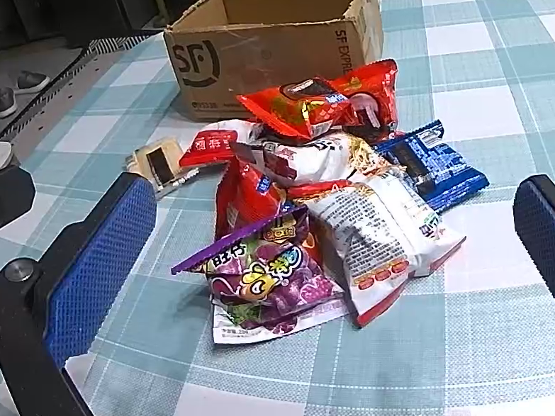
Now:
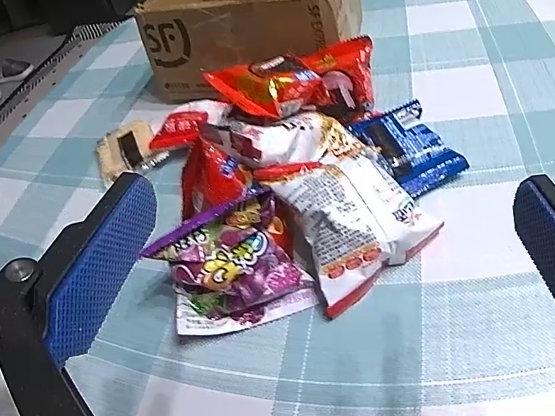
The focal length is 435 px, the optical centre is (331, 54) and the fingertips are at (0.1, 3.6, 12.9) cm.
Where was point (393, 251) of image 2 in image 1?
[419, 264]
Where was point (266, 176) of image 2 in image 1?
[300, 193]
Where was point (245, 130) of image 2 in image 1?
[278, 149]
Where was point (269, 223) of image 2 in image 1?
[304, 238]
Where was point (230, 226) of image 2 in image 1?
[267, 241]
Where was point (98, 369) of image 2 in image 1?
[130, 377]
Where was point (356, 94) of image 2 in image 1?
[382, 115]
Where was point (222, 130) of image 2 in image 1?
[256, 149]
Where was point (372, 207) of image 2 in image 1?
[400, 223]
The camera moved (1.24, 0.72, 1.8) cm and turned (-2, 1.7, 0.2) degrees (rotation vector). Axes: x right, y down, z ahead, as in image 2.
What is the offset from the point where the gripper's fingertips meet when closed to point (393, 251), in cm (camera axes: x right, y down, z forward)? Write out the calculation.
In image 1: (419, 264)
Lens distortion: too large to triangulate
Depth ~ 25.2 cm
Right of the camera ~ 3.9 cm
Down from the camera ~ 12.4 cm
Offset = (right, down, depth) - fingertips = (3.9, 12.4, 25.2) - (0.1, 3.6, 12.9) = (3.8, 8.8, 12.3) cm
Between the fingers? no
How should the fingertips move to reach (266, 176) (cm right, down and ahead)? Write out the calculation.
In image 1: (300, 193)
Lens distortion: small
Corrected for the turn = (300, 193) rotated by (2, -1.7, -0.2) degrees = (288, 177)
Shift in x = 288 - 266 = 22 px
Pixels from centre = 288 - 331 = -43 px
Depth = (focal length * move right - pixels from centre * move ahead) / shift = (435 * 1.24 - (-43) * 1.8) / 22 = (539.4 - (-77.4)) / 22 = 616.8 / 22 = 28.0 cm
Right of the camera ~ -4.3 cm
Down from the camera ~ 8.1 cm
Offset = (right, down, depth) - fingertips = (-4.3, 8.1, 28.0) - (0.1, 3.6, 12.9) = (-4.4, 4.5, 15.1) cm
Between the fingers? no
